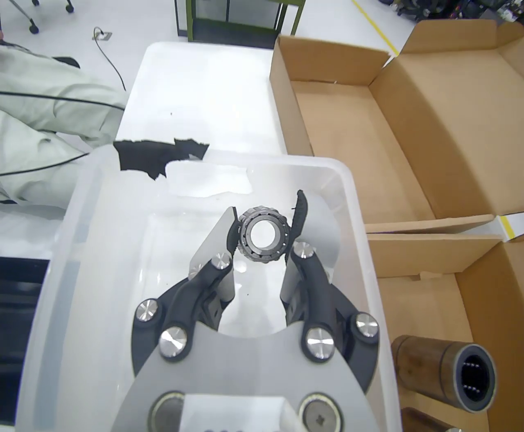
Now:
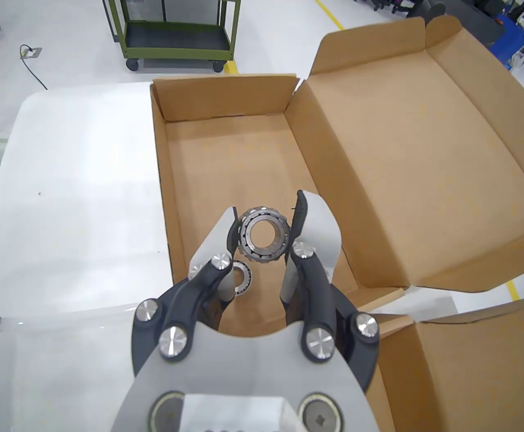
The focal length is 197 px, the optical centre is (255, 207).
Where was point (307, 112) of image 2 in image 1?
[396, 83]
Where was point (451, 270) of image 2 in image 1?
out of view
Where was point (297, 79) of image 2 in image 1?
[388, 56]
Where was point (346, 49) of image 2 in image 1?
[433, 36]
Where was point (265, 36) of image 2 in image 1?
hidden
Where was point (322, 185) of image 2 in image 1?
[407, 143]
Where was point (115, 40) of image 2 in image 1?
[179, 34]
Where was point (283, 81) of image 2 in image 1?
[377, 56]
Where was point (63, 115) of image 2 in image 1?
[185, 63]
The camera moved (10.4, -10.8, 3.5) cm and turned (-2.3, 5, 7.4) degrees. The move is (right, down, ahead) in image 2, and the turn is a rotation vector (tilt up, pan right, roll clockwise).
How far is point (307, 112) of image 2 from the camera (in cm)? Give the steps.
Match in image 1: (396, 83)
Lens distortion: too large to triangulate
Estimated depth ≈ 28.1 cm
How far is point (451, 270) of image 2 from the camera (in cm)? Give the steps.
Match in image 1: out of view, so can't triangulate
Estimated depth ≈ 17.5 cm
